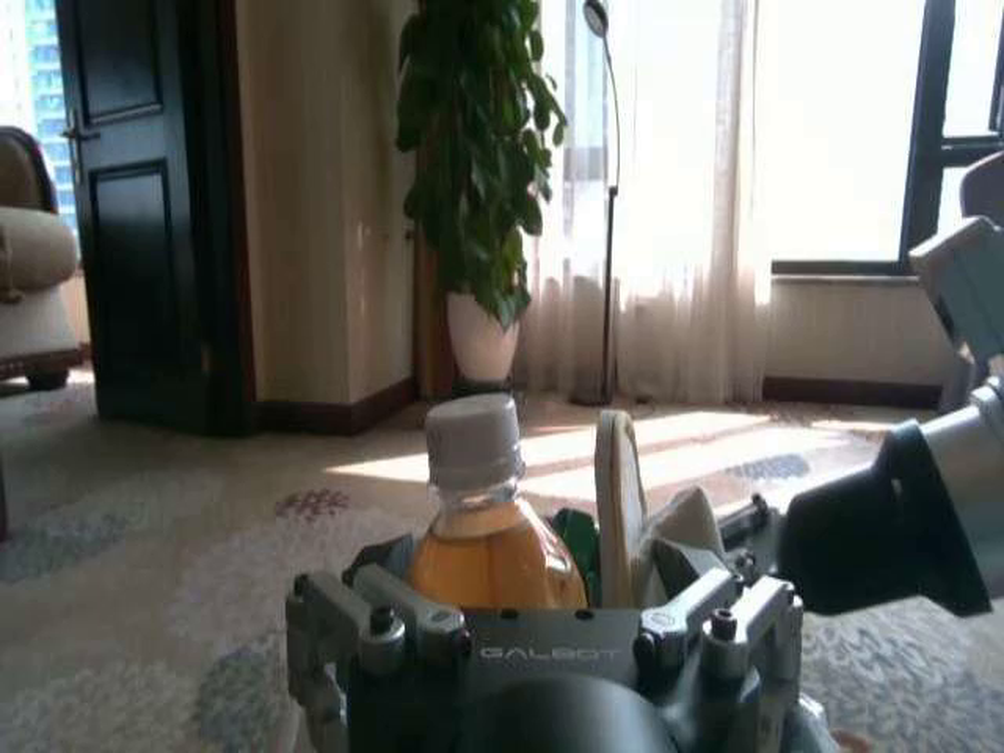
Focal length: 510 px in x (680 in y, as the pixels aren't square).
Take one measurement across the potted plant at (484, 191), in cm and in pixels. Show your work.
Real size ~ 58.4 cm
Opposite edges: (410, 191), (549, 191)
Size in pixels = 549 - 410 = 139 px
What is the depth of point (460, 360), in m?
2.132
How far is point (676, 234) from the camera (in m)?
2.519
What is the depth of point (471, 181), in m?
1.942
